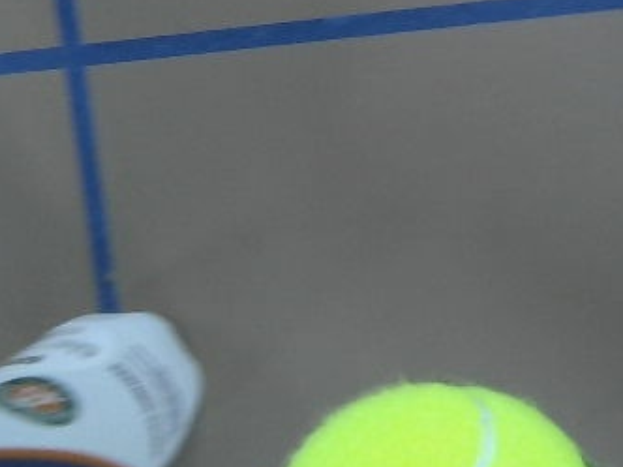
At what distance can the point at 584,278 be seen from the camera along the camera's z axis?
1.226ft

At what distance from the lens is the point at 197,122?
1.292ft

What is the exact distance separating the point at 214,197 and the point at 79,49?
0.301 ft

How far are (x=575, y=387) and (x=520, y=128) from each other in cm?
11.7

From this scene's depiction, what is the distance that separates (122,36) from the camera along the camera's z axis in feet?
1.289

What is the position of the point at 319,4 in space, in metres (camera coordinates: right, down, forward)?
(0.004, -0.100, 0.373)

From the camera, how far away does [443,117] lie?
0.372 metres

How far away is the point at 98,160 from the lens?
406 mm

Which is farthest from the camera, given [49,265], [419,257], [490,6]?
[49,265]

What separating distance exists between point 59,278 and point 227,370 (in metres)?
0.091

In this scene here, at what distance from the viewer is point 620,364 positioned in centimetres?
37.8

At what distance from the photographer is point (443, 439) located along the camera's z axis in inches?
5.92

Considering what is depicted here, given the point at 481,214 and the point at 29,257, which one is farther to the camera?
the point at 29,257

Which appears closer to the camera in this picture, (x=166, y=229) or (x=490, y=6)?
(x=490, y=6)

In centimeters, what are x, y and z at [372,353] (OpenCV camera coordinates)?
(2.8, 5.4, 39.8)

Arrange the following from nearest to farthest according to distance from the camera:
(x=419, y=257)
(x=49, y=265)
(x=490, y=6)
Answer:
1. (x=490, y=6)
2. (x=419, y=257)
3. (x=49, y=265)

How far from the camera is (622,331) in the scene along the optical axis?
375mm

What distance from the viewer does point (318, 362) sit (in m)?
0.404

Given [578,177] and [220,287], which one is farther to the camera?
[220,287]

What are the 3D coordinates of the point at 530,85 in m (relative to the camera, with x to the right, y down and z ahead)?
(0.094, -0.063, 0.363)

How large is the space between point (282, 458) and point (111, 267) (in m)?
0.119

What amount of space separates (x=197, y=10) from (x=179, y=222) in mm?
97

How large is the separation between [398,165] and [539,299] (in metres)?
0.085
